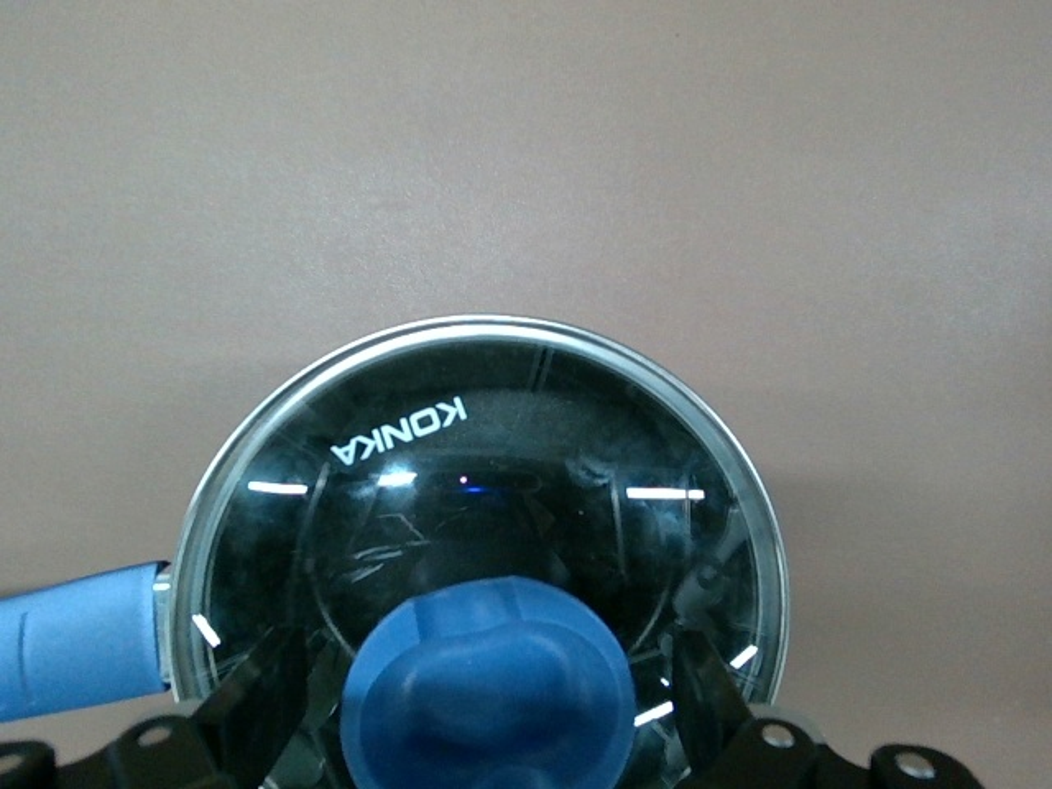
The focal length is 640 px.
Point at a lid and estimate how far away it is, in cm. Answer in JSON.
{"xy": [451, 451], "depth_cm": 16.8}
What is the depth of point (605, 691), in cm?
13.5
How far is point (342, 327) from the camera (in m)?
0.252
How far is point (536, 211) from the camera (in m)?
0.253
